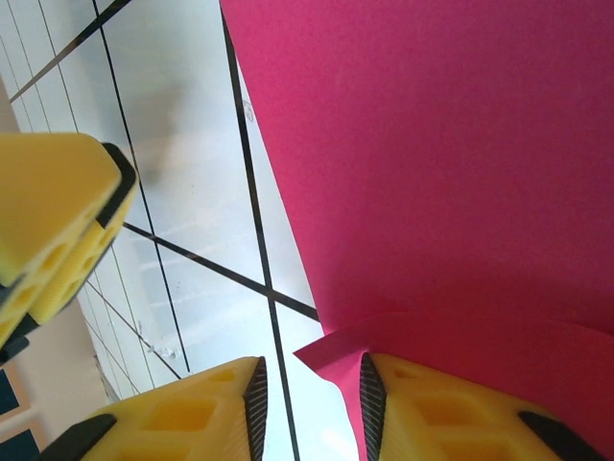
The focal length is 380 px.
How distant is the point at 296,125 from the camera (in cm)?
8.9

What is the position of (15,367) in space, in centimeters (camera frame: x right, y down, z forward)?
(-42.0, 19.1, 54.2)

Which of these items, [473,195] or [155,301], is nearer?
[473,195]

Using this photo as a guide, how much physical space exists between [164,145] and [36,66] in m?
0.224

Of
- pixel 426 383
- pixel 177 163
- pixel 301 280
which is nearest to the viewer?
pixel 426 383

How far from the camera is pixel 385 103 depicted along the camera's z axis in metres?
0.069

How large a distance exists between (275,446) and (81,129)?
0.221m

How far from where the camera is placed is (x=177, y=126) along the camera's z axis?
5.33 inches

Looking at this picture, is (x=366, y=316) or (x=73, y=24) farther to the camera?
(x=73, y=24)

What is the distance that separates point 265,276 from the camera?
122 mm

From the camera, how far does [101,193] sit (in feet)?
0.324

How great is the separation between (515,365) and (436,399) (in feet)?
0.050

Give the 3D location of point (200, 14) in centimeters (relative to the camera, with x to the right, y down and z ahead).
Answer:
(-2.9, -6.1, 10.5)

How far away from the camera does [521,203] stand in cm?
5.7

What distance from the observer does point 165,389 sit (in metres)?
0.072

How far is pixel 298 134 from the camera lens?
8.9 centimetres

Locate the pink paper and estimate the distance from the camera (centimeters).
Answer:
(432, 163), 6.6 centimeters

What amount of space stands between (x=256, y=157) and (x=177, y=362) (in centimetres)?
17.6
